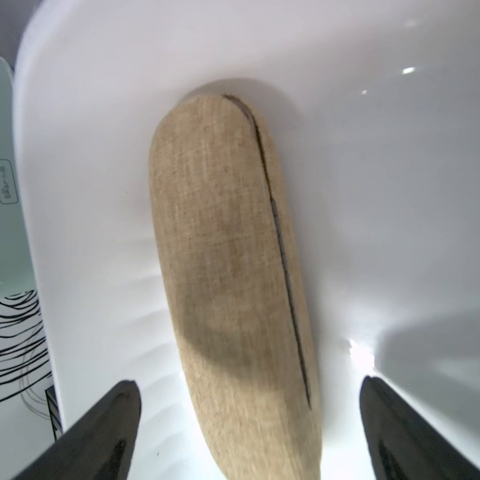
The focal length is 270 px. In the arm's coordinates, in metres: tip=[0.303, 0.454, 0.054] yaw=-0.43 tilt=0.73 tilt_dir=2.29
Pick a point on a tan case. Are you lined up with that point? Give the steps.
Tan case: pixel (226, 249)
Spot straight below the gripper: (253, 391)
Offset right in the picture ~ -0.014 m
Offset up in the picture ~ 0.047 m
Picture right, in the arm's axes = (cos(yaw), sin(yaw)) = (cos(-0.43), sin(-0.43)) = (0.909, -0.417)
Picture up, in the arm's axes = (-sin(yaw), cos(yaw)) = (0.417, 0.909)
Move = offset right * picture right + offset up * picture up = -0.014 * (0.909, -0.417) + 0.047 * (0.417, 0.909) = (0.007, 0.049) m
New position = tip + move = (0.303, 0.454) + (0.007, 0.049) = (0.310, 0.503) m
Distance to move = sqrt(0.007**2 + 0.049**2) = 0.049 m
Lined up (within 0.02 m)? 0.049 >= 0.02, so no
